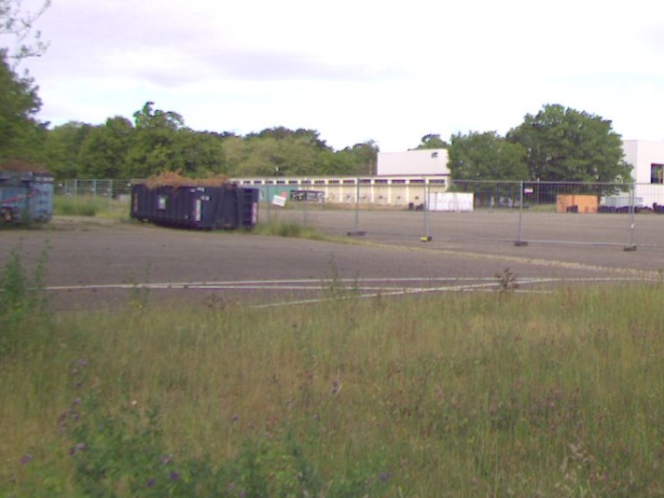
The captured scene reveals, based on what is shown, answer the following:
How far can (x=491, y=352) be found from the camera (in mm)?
6545

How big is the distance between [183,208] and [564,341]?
1111 inches

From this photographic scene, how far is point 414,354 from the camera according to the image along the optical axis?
22.0 ft

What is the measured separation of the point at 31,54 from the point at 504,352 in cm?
2517

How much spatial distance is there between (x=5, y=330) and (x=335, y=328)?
224cm

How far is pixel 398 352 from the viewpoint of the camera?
6658mm

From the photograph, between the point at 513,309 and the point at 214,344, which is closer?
the point at 214,344

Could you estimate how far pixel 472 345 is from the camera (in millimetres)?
7026

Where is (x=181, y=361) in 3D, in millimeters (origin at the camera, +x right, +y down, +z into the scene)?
(-971, 719, 6478)

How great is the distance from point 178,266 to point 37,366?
31.7ft

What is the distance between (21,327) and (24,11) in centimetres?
2378

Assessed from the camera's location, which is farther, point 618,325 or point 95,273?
point 95,273

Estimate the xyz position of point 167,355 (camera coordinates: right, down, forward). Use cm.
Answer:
(-106, 68, 648)

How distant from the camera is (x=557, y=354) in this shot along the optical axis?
667 centimetres

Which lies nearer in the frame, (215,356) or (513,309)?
(215,356)

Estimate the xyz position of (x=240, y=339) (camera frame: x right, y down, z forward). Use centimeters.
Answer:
(-63, 63, 693)

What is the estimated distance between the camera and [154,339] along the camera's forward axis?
23.4 feet

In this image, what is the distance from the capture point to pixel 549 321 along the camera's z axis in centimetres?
790

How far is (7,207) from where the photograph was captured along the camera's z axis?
29.0 metres

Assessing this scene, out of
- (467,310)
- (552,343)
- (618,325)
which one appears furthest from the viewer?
(467,310)

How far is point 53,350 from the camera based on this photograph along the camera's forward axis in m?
6.15

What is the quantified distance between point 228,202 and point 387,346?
91.6ft

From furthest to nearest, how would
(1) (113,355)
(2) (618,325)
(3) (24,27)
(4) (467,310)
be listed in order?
(3) (24,27), (4) (467,310), (2) (618,325), (1) (113,355)
